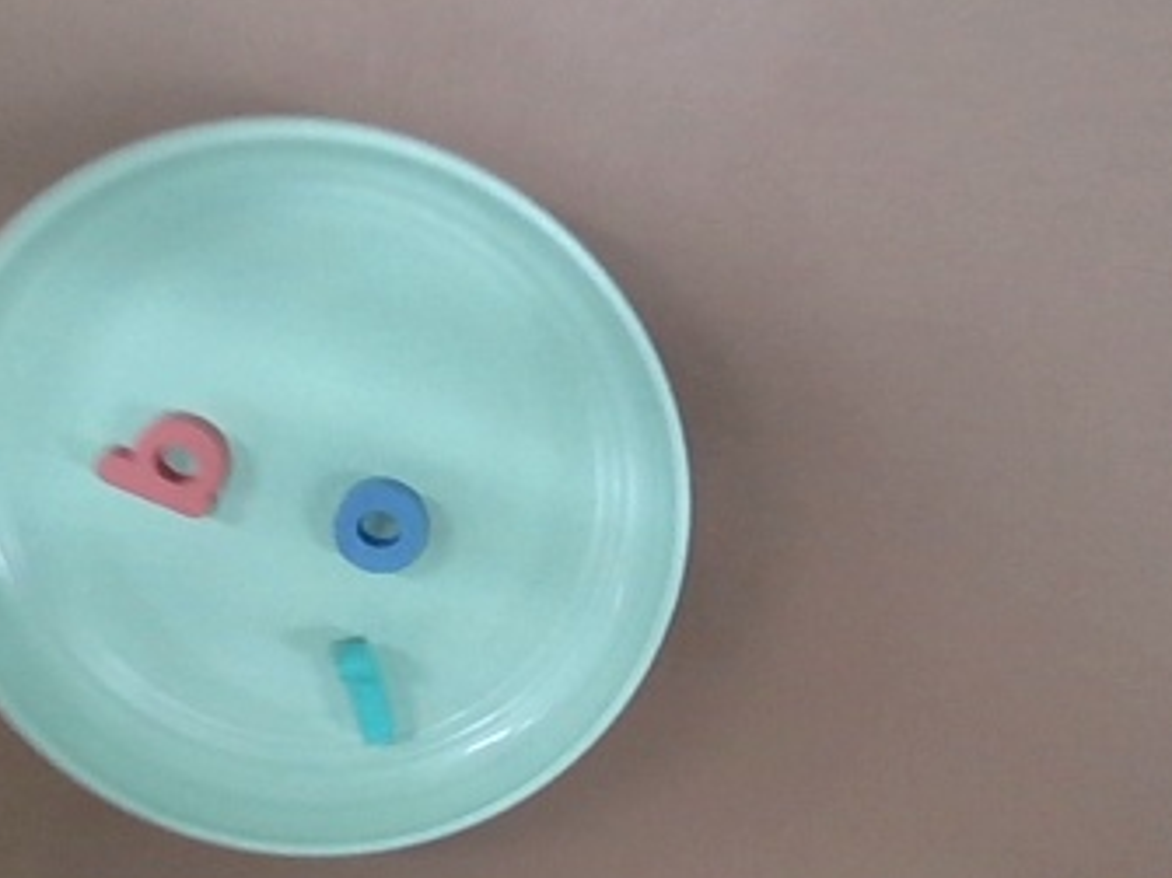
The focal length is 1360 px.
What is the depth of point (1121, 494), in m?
0.36
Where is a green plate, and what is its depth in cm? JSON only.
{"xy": [327, 288], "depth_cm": 34.7}
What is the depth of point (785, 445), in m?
0.36
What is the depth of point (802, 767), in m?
0.39
